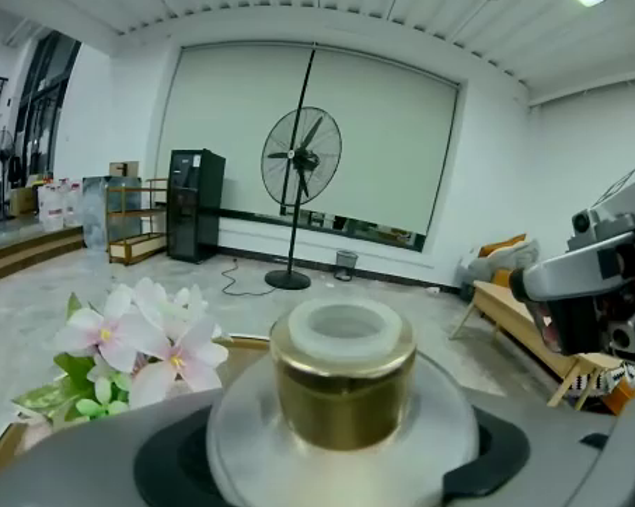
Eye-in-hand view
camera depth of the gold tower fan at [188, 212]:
not found
